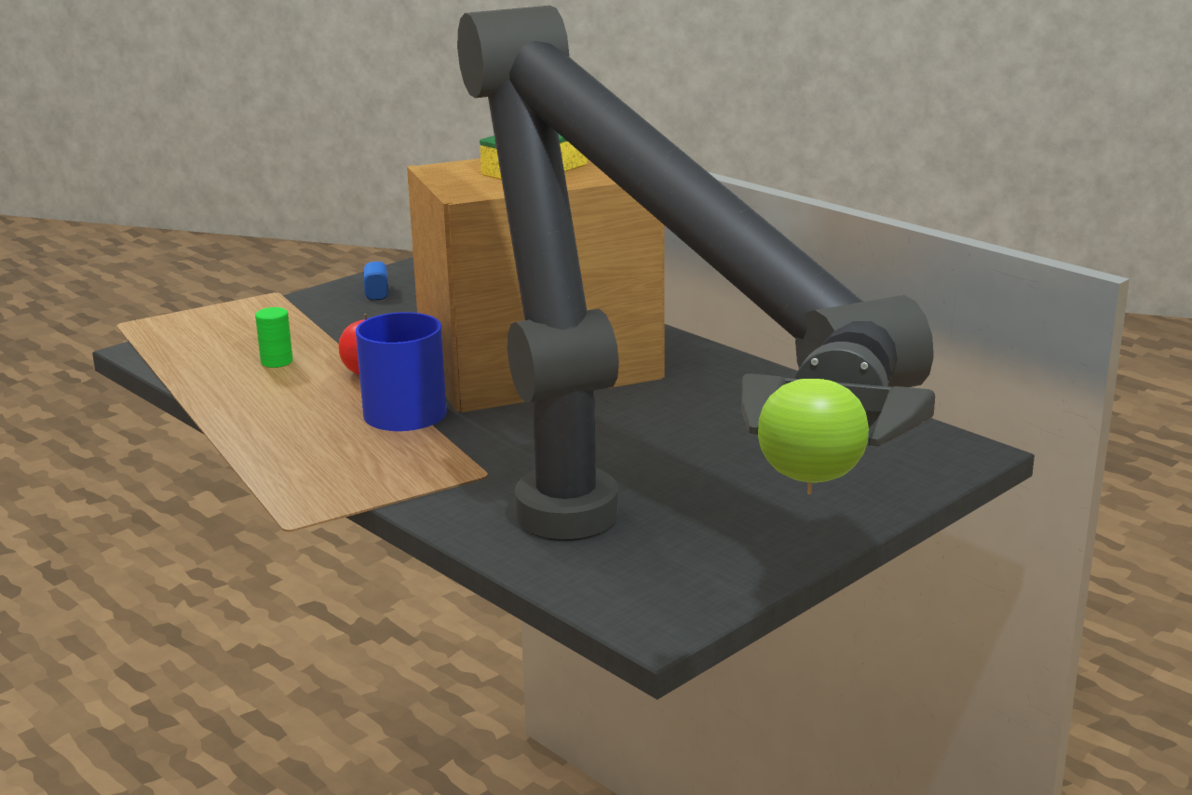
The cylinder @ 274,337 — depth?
1.76 metres.

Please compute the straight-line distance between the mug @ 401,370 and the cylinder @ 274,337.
0.25 metres.

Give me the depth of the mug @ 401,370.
1.59 metres.

